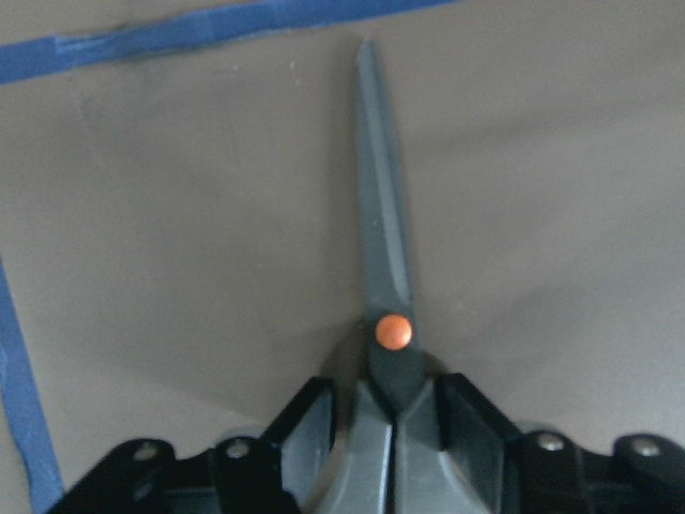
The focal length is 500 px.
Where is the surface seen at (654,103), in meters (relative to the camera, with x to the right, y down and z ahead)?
(0.095, -0.047, 0.152)

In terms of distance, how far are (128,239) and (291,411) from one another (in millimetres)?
71

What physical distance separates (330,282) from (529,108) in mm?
80

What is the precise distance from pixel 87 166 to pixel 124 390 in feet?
0.218

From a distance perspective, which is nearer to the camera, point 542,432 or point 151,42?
point 542,432

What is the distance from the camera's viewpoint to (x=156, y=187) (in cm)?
14.5

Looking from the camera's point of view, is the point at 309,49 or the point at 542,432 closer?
the point at 542,432

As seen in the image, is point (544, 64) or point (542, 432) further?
point (544, 64)

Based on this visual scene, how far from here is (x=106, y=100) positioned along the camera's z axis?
0.469 ft

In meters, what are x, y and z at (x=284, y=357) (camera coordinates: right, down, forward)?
(-0.019, 0.031, 0.149)

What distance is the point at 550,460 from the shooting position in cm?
9.4

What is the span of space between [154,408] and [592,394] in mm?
134

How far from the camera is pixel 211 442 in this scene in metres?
0.149

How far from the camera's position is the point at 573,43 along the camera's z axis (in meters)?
0.150

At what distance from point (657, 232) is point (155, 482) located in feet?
0.505

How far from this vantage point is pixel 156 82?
0.143 metres

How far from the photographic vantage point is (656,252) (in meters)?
0.153

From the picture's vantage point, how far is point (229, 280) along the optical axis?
147 mm

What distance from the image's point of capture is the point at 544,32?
14.9 cm

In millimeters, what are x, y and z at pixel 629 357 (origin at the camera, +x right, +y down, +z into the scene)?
(88, 32, 154)
